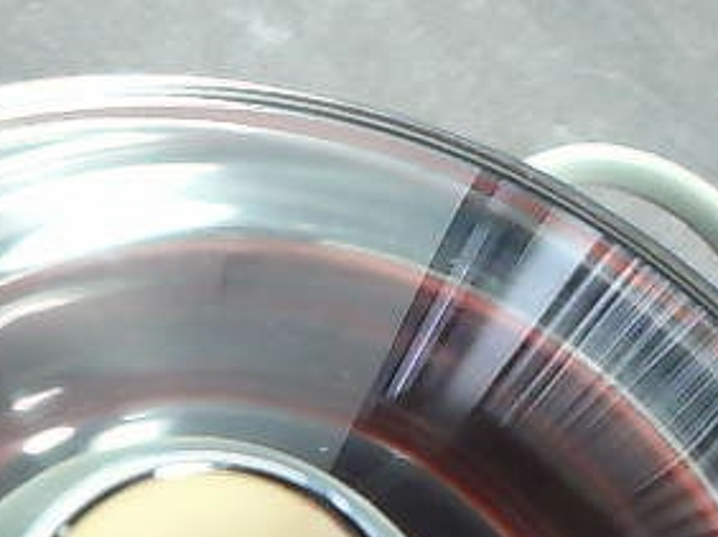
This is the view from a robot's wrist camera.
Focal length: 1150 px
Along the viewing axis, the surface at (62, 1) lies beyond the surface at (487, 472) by 18.5 cm.
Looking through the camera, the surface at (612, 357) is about 22.6 cm away.
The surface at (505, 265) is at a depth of 22.5 cm.
